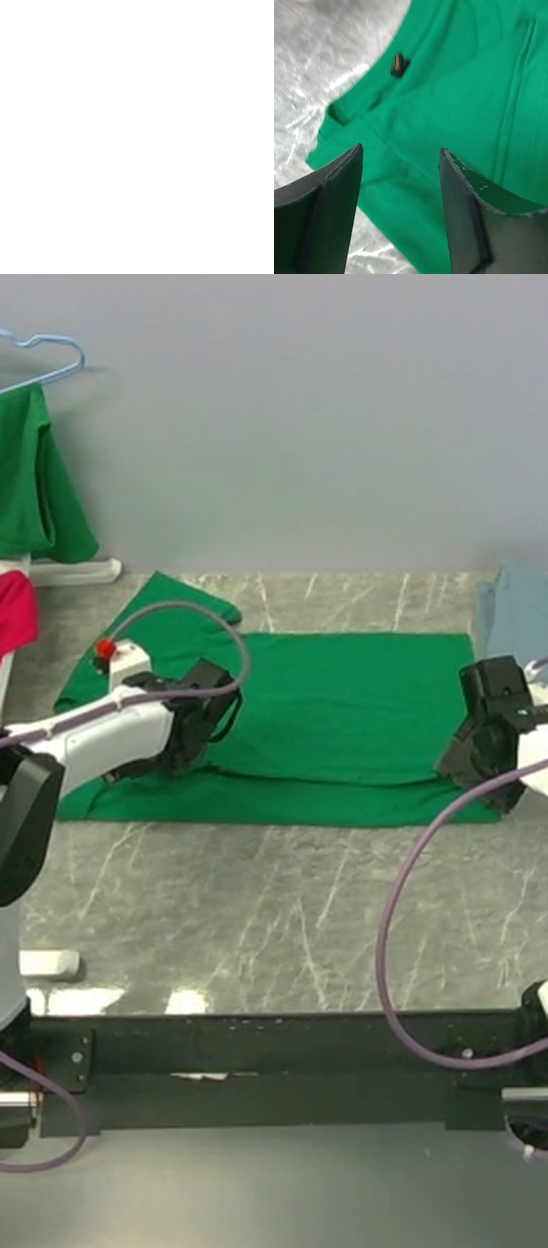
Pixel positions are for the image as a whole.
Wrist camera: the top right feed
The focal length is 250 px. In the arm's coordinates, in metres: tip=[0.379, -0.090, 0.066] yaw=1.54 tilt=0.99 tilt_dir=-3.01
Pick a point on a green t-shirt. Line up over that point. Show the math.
Green t-shirt: pixel (515, 95)
Spot straight below the gripper: (419, 150)
Error right in the image ~ 0.071 m
Error up in the image ~ 0.041 m
Image right, in the arm's axes = (cos(yaw), sin(yaw)) = (cos(1.54), sin(1.54)) = (0.031, 1.000)
Image up, in the arm's axes = (-sin(yaw), cos(yaw)) = (-1.000, 0.031)
Move = error right * image right + error up * image up = 0.071 * (0.031, 1.000) + 0.041 * (-1.000, 0.031) = (-0.039, 0.072) m
New position = tip + move = (0.379, -0.090) + (-0.039, 0.072) = (0.340, -0.018) m
Length of the move = sqrt((-0.039)**2 + 0.072**2) = 0.082 m
Already lined up (within 0.02 m)? 0.082 >= 0.02, so no
